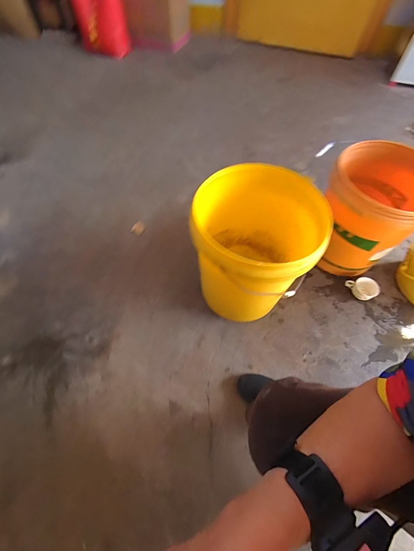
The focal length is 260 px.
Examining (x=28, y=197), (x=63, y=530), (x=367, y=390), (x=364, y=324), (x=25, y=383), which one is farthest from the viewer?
(x=28, y=197)

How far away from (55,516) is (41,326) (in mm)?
476

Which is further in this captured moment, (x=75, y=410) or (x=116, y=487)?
(x=75, y=410)

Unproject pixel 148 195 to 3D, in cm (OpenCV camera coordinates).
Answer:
(-25.7, -35.1, 113.8)

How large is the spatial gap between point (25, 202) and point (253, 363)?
1128 millimetres

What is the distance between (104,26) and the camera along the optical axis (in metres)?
1.806

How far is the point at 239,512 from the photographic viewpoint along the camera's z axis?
0.201 meters

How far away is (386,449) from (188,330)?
2.044 ft

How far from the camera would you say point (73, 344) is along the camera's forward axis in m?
0.785

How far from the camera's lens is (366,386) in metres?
0.265

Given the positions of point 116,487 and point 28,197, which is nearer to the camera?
point 116,487

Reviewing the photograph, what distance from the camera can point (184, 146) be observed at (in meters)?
1.150

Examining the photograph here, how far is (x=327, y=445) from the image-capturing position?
9.02 inches

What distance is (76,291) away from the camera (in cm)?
84.9

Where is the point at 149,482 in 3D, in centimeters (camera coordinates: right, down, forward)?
(-13.9, 49.9, 62.6)

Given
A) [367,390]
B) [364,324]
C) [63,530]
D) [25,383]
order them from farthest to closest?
[364,324] > [25,383] > [63,530] > [367,390]

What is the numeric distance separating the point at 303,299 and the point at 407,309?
346 mm

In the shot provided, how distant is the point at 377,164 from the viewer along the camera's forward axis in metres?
0.798

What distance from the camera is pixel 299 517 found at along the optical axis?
0.642ft

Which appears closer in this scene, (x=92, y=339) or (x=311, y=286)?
(x=92, y=339)

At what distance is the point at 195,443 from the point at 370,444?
22.02 inches

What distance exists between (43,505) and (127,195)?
1.009 metres

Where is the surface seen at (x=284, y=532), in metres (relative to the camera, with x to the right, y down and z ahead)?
(0.056, 0.188, 0.189)
